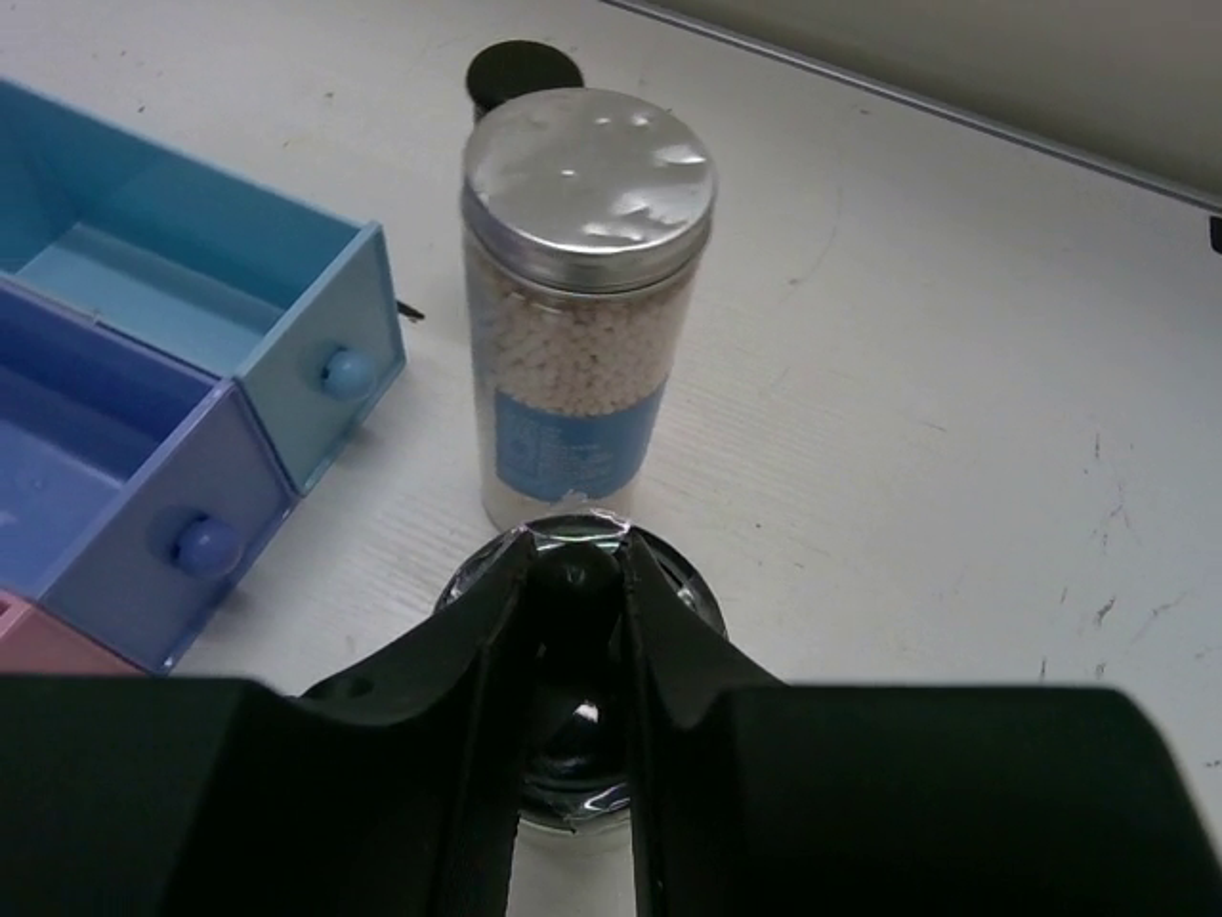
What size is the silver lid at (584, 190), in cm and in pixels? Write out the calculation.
Real span: about 5.5 cm
Edge pixels: (464, 190), (715, 190)
Span in the image = 715 - 464 = 251 px
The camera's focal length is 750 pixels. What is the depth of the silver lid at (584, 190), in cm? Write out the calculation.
Depth = focal length * real span / span in the image = 750 * 5.5 / 251 = 16.4 cm
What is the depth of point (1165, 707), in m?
0.274
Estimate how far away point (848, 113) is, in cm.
44.0
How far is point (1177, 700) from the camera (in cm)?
27.7
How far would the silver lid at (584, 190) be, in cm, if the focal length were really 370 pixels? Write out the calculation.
Depth = focal length * real span / span in the image = 370 * 5.5 / 251 = 8.1 cm
